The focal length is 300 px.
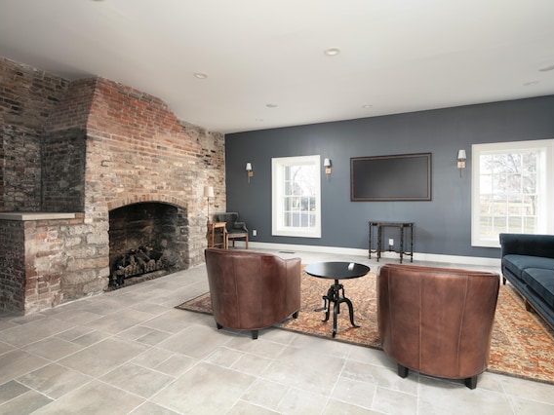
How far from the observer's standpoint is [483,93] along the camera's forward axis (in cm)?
474

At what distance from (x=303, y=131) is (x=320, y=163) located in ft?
2.76

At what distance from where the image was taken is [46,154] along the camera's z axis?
13.5ft

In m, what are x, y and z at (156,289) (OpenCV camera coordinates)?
(-1.65, 1.13, 4.16)

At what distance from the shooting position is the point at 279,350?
2467 millimetres

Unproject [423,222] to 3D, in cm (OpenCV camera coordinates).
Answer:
(282, 29, 579)

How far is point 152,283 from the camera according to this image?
4.47 m

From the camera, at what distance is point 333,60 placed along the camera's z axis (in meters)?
3.62

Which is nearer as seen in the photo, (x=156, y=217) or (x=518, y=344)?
(x=518, y=344)

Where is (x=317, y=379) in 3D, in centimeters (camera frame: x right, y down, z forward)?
(28, 118, 206)

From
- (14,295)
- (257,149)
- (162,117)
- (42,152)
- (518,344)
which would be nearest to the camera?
(518,344)

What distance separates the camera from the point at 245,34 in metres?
3.04

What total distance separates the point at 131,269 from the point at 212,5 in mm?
3851

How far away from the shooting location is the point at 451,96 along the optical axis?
492 centimetres

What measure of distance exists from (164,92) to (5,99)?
6.27 ft

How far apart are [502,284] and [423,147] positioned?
108 inches

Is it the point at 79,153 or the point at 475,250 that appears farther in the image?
the point at 475,250

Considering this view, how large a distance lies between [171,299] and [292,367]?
2085mm

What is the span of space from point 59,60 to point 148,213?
2.56 metres

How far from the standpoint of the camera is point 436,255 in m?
5.69

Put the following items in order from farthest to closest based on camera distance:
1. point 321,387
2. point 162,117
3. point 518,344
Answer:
point 162,117 → point 518,344 → point 321,387

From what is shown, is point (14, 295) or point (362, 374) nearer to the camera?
point (362, 374)

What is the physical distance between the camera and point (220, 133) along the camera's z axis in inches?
302
